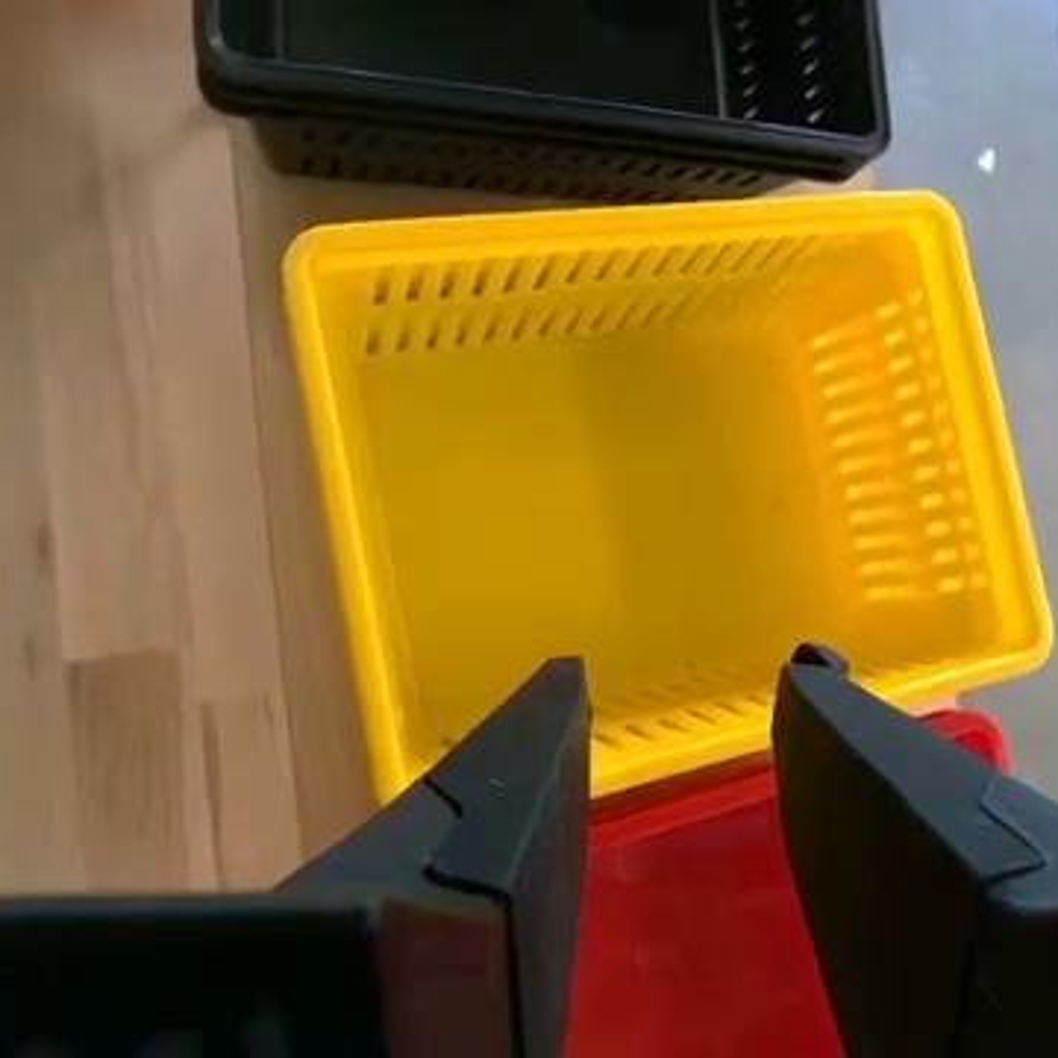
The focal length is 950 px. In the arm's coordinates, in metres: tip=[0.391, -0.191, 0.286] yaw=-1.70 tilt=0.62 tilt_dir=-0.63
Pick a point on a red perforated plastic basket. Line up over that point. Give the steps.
Red perforated plastic basket: at (700, 974)
Spot straight below the gripper: (384, 697)
Error right in the picture ≈ 0.070 m
Error up in the picture ≈ -0.074 m
Picture right, in the arm's axes = (cos(yaw), sin(yaw)) = (cos(-1.70), sin(-1.70)) = (-0.129, -0.992)
Picture up, in the arm's axes = (-sin(yaw), cos(yaw)) = (0.992, -0.129)
Move = error right · picture right + error up · picture up = 0.070 · (-0.129, -0.992) + (-0.074) · (0.992, -0.129) = (-0.082, -0.060) m
Target = tip + move = (0.391, -0.191) + (-0.082, -0.060) = (0.309, -0.251) m
Length of the move = √((-0.082)² + (-0.060)²) = 0.102 m
Lined up before moving (within 0.02 m)? 0.102 ≥ 0.02, so no
